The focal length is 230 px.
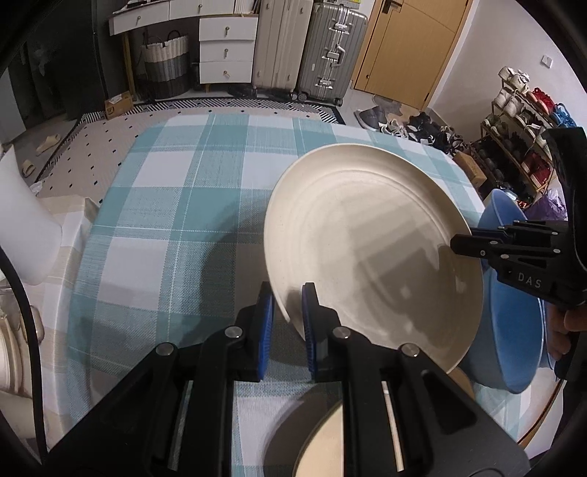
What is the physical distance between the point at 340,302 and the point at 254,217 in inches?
6.69

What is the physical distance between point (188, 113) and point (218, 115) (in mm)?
1298

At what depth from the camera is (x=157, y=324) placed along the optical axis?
0.635 feet

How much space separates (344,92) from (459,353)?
79.71 inches

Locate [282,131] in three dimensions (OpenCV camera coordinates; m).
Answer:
(-0.010, -0.194, 0.412)

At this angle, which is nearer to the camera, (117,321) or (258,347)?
(258,347)

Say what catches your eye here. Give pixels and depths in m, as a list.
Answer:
- cream plate (369,249): 0.184 m

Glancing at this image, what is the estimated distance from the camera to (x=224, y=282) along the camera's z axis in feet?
0.772

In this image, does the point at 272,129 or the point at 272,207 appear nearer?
the point at 272,207

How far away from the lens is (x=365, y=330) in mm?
149

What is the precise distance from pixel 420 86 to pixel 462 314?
3.117 m

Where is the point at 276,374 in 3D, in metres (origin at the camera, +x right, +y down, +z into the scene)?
(-0.011, 0.143, 0.189)

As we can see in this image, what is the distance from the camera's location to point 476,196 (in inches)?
17.52

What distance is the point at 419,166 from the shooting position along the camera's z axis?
0.442 metres

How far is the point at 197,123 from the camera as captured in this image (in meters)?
0.393

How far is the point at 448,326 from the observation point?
15.4cm

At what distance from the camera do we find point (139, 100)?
1.489 meters

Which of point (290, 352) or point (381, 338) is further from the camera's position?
point (290, 352)
